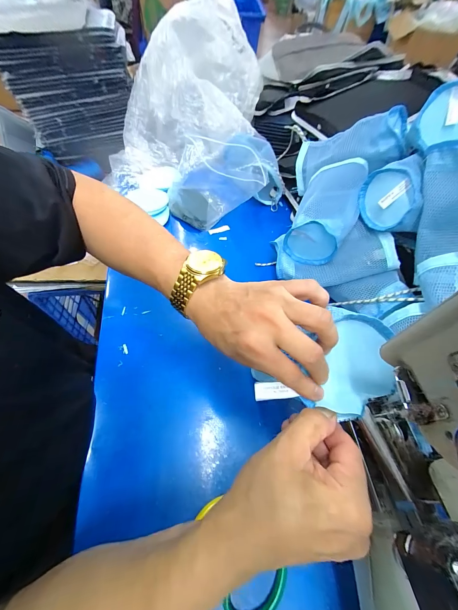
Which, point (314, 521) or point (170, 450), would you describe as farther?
point (170, 450)

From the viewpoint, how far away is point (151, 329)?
44.9 centimetres

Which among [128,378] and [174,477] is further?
[128,378]

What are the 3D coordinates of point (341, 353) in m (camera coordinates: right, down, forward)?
(0.108, 0.047, 0.238)

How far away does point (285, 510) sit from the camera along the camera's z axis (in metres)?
0.153

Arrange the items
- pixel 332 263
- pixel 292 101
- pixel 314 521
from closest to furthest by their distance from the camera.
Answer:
pixel 314 521 < pixel 332 263 < pixel 292 101

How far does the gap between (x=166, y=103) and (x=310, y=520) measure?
0.924m

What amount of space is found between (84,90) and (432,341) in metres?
1.008

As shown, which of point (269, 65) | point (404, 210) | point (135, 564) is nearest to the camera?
point (135, 564)

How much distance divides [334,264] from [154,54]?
766 millimetres

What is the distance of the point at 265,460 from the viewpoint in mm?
178

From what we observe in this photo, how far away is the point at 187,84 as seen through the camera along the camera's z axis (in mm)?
686

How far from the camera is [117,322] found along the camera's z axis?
1.480 ft

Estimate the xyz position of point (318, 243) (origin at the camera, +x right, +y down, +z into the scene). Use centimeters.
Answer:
(15.6, -10.8, 43.1)

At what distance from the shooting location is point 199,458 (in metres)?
0.336

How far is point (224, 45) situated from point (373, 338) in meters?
0.932

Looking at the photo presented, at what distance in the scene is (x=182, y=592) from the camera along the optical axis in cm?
15.4

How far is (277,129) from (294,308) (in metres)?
0.882

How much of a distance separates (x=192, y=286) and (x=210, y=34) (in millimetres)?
854

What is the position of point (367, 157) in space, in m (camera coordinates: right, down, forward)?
(0.263, -0.282, 0.469)

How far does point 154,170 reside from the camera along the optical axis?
0.720m

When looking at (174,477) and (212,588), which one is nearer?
(212,588)

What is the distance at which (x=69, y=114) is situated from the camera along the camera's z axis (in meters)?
0.743
